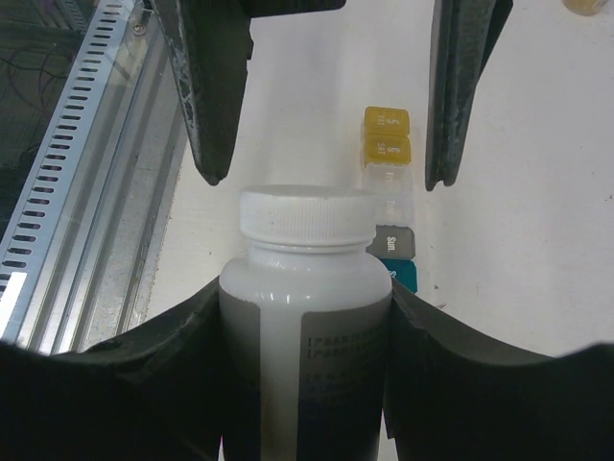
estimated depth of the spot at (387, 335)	10.4 centimetres.
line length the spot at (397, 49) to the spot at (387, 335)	38.1 centimetres.
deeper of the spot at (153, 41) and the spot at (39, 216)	The spot at (153, 41).
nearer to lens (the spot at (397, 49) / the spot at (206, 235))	The spot at (206, 235).
